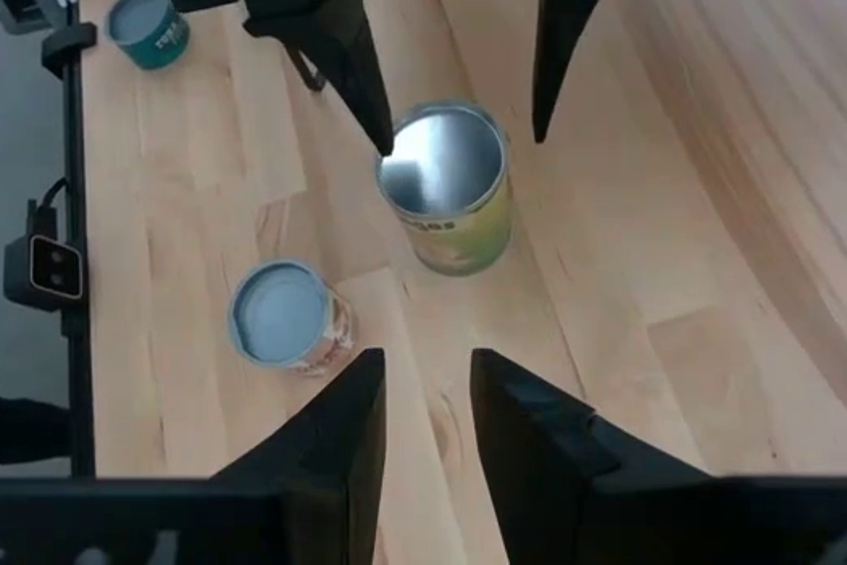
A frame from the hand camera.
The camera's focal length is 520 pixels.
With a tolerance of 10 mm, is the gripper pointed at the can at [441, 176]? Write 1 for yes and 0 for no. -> 0
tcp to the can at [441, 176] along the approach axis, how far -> roughly 161 mm
